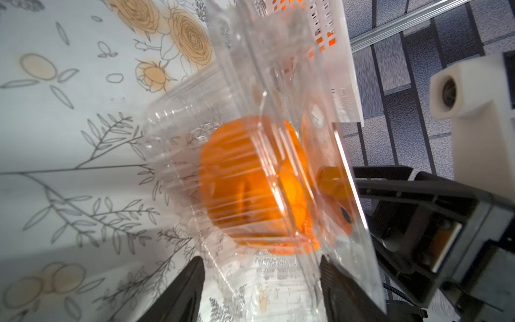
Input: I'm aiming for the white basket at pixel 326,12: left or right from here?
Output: Right
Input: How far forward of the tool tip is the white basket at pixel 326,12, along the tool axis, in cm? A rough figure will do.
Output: Approx. 18 centimetres
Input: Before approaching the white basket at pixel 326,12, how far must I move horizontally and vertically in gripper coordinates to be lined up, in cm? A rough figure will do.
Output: Right: 7 centimetres, then up: 13 centimetres
